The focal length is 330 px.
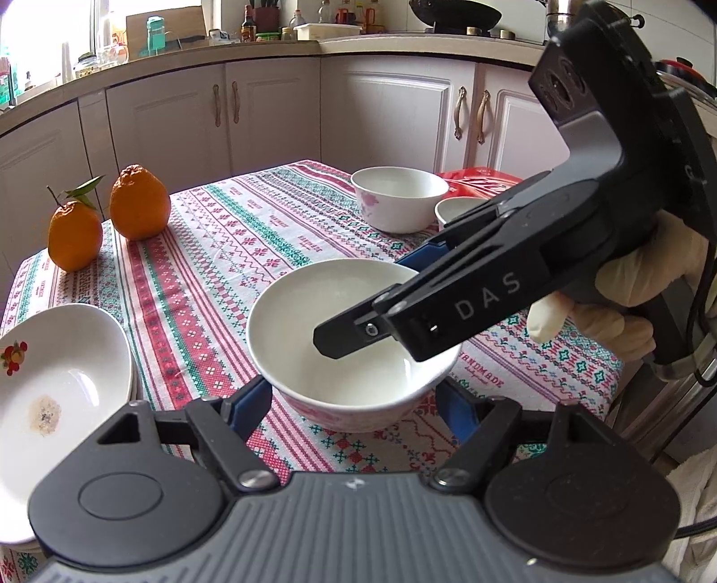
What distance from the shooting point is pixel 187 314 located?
0.252 meters

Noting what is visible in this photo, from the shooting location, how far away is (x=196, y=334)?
0.771 ft

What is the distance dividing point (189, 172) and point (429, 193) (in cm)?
86.8

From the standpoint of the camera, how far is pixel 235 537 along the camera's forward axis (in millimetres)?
43

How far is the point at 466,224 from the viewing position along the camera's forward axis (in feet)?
0.594

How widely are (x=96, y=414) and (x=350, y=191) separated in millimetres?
414

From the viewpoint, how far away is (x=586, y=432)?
72mm

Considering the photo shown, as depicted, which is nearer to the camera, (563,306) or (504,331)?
(563,306)

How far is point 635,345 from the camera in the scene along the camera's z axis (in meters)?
0.117

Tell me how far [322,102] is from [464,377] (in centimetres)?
119.8

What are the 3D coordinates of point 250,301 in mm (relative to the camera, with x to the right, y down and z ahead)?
(-87, 0, 269)

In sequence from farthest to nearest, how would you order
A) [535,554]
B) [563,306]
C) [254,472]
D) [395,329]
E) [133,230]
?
1. [133,230]
2. [563,306]
3. [395,329]
4. [254,472]
5. [535,554]

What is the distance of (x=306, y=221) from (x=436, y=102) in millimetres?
638

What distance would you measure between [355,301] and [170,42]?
1.426m

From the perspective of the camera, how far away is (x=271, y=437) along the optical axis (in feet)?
0.574

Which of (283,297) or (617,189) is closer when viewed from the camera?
(617,189)

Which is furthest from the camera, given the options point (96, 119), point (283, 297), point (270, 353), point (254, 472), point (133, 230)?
point (96, 119)

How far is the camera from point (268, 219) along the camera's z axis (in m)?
0.390

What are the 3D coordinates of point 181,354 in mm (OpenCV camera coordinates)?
(-126, 39, 217)

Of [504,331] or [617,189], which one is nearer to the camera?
[617,189]

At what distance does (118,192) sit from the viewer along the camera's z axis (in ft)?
0.980

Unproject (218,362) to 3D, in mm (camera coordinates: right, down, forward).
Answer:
(-94, 42, 215)

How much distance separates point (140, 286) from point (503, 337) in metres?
0.330
